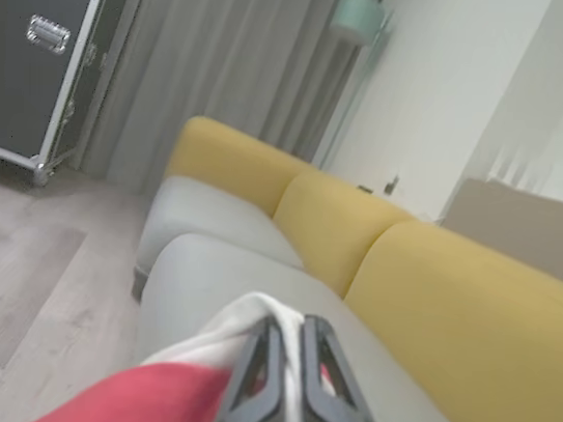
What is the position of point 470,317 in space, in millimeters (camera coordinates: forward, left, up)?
(1095, -419, -236)

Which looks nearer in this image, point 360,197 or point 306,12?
point 360,197

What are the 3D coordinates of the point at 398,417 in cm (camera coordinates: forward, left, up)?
(80.1, -19.6, -34.2)

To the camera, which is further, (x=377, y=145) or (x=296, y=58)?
(x=296, y=58)

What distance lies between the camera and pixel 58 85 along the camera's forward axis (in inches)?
88.51

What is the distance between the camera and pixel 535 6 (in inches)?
76.36

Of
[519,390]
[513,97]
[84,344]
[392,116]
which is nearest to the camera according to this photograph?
[519,390]

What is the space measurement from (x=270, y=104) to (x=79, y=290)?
88.39 inches

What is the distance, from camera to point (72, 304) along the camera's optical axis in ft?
4.869

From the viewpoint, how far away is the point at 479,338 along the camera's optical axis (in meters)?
1.038

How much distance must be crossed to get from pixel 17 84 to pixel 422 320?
6.280 feet

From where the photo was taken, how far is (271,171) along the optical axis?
2.760 metres

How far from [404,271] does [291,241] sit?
935mm

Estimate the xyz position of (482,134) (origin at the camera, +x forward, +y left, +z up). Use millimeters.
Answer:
(1902, -735, 276)

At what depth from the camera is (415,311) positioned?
4.216 ft

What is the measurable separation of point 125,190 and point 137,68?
75.1 centimetres

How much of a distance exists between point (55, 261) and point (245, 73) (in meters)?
2.107

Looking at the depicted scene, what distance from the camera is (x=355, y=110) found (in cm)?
326.6

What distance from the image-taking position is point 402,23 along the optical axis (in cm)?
313.6

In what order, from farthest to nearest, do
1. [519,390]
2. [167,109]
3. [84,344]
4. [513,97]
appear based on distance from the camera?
1. [167,109]
2. [513,97]
3. [84,344]
4. [519,390]

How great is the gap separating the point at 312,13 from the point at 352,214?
209.1 cm

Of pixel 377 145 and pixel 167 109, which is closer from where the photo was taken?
pixel 377 145

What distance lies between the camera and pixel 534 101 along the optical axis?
191.5cm
